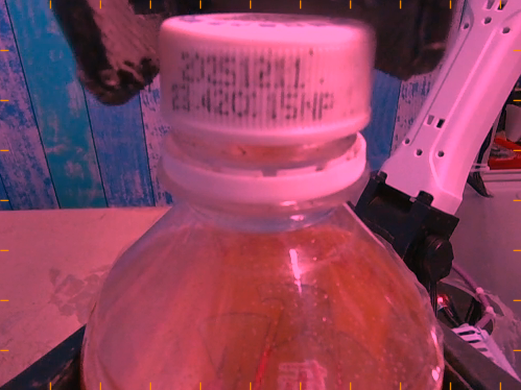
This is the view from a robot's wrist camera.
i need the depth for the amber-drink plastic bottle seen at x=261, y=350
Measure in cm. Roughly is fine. roughly 6 cm
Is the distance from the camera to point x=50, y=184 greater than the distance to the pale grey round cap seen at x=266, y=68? yes
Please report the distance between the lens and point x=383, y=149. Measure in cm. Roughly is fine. roughly 69 cm
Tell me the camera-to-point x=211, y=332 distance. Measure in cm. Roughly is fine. roughly 6 cm
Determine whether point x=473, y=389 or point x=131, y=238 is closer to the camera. point x=473, y=389
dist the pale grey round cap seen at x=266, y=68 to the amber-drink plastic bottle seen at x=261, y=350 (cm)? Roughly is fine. roughly 4 cm
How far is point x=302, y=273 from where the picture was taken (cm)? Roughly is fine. roughly 6 cm
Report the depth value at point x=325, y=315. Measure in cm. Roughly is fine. roughly 6 cm
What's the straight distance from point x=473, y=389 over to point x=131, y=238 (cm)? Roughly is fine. roughly 54 cm
